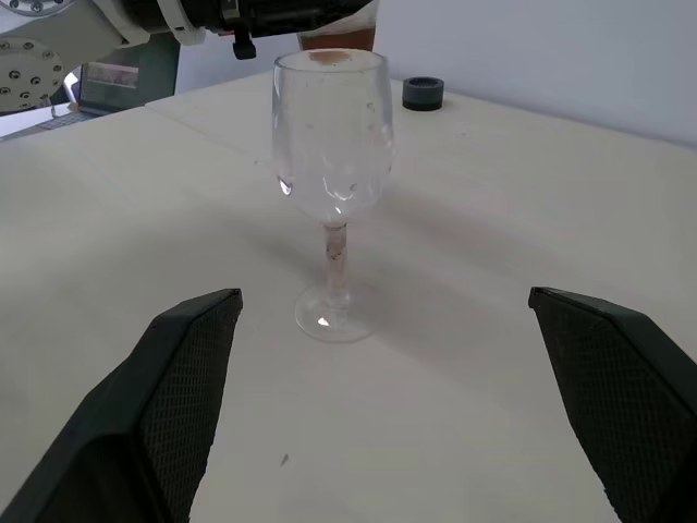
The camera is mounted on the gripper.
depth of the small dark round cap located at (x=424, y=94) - 63.1 cm
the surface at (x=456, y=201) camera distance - 43.1 cm
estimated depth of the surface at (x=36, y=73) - 26.3 cm
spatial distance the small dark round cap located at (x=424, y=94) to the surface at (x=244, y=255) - 41.2 cm
